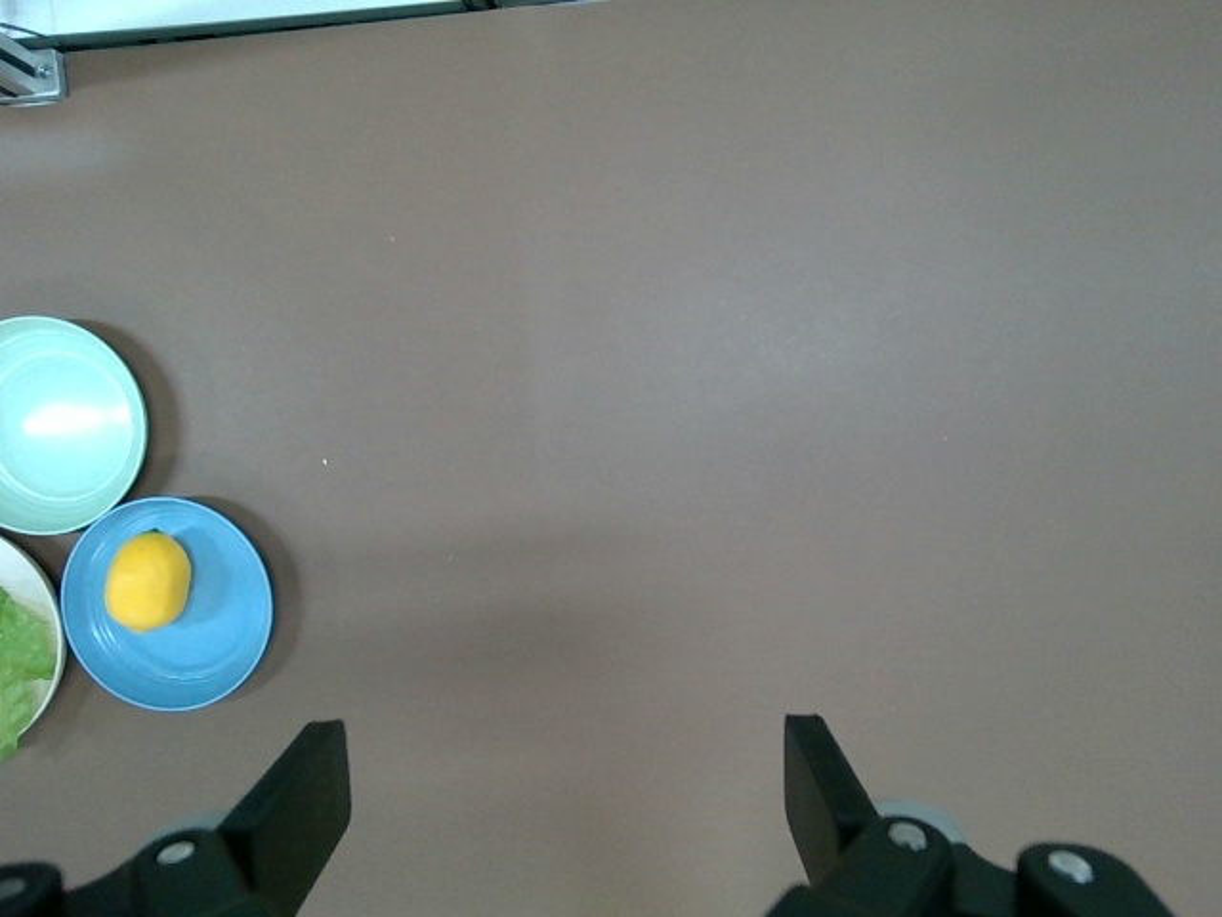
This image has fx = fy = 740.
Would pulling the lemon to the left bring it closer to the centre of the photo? no
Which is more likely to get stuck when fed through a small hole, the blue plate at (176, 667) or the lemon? the blue plate
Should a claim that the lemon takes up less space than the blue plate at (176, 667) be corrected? no
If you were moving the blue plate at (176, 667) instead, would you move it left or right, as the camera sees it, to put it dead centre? right
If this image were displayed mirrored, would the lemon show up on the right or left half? right
